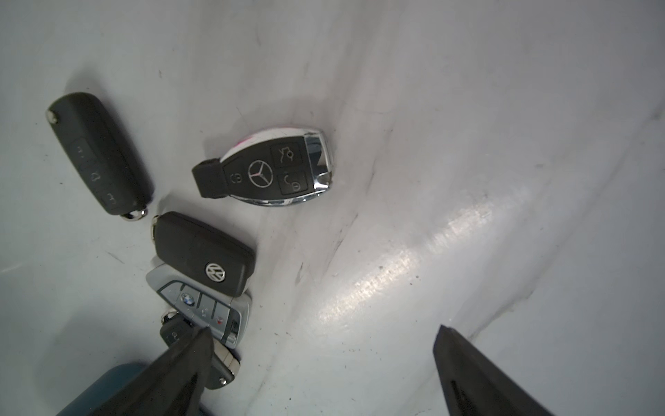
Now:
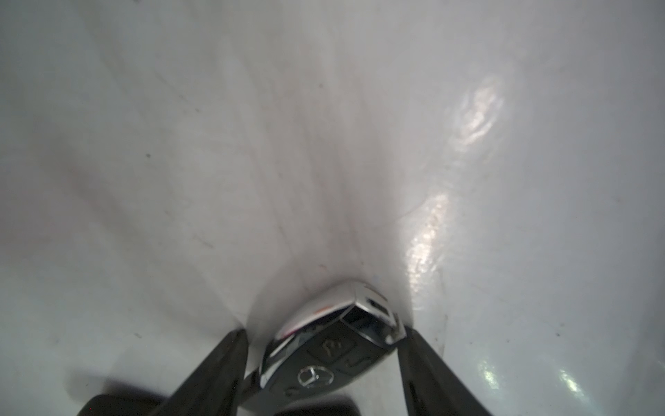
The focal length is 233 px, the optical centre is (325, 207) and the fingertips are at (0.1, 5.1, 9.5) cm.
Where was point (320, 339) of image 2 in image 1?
[284, 142]
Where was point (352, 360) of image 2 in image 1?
[290, 177]
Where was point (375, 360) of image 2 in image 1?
[302, 192]
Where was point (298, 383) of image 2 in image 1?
[247, 172]
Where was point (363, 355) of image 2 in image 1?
[299, 178]
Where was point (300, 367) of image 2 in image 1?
[256, 158]
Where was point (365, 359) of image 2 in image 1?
[297, 184]
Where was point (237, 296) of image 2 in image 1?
[248, 95]
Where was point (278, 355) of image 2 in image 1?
[250, 140]
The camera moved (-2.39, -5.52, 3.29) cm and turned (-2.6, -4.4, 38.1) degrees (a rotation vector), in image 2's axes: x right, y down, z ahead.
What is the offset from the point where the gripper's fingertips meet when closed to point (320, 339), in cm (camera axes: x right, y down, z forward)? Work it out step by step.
Same point in image 1: (284, 142)
Lens distortion: small
Without the rotation = (284, 142) rotated by (2.6, 4.4, -38.1) degrees = (266, 166)
Disparity in y = 166 − 339 = -173 px
Pixels from centre = 166 − 207 = -41 px
Depth = (focal length × move down − pixels from centre × move ahead) ÷ disparity = (233 × (-5.52) − (-41) × 3.29) ÷ (-173) = (-1286.16 − (-134.89)) ÷ (-173) = -1151.27 ÷ (-173) = 6.7 cm
Right of the camera ≈ -0.1 cm
Down from the camera ≈ 3.5 cm
Offset = (right, down, depth) − fingertips = (-0.1, 3.5, 6.7) − (0.1, 5.1, 9.5) = (-0.2, -1.6, -2.8) cm
If I closed now, would that point be between the fingertips? no
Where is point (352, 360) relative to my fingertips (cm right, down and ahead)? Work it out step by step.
Same point in image 1: (290, 177)
Lens distortion: small, but non-square pixels can throw off triangulation
Estimated depth ≈ 7.7 cm
Right of the camera ≈ 0.9 cm
Down from the camera ≈ 4.7 cm
Offset = (right, down, depth) − fingertips = (0.9, 4.7, 7.7) − (0.1, 5.1, 9.5) = (0.8, -0.4, -1.8) cm
If I closed now, would that point be between the fingertips? maybe
